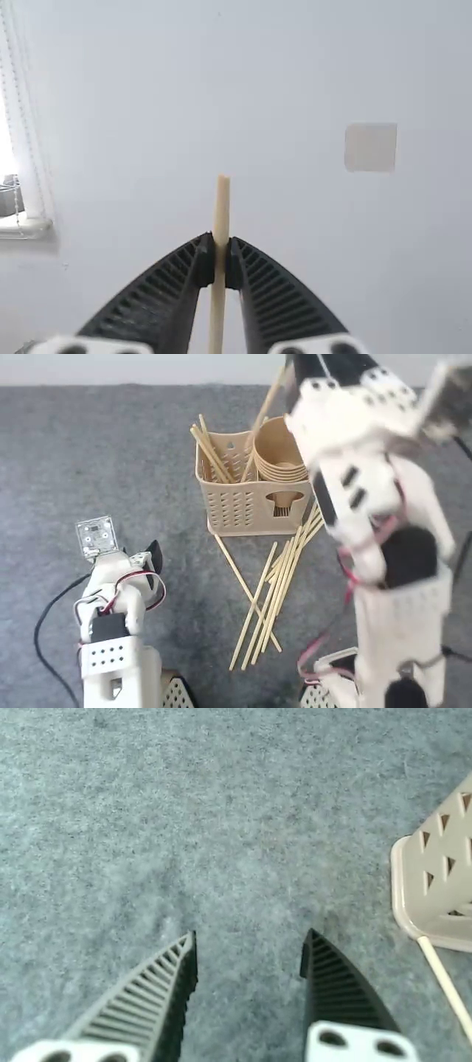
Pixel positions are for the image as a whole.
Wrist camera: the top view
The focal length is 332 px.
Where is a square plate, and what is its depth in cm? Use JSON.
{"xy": [371, 148], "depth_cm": 41.2}
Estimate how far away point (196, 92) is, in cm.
47.3
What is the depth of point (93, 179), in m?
0.558
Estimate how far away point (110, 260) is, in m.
0.588
